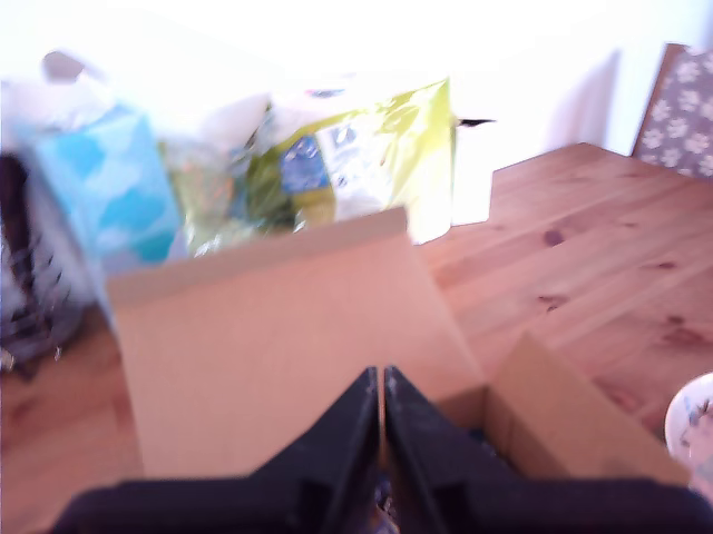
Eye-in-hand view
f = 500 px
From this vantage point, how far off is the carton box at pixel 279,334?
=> About 35.4cm
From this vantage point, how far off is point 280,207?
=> About 57.7cm
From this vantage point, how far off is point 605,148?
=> About 91.8cm
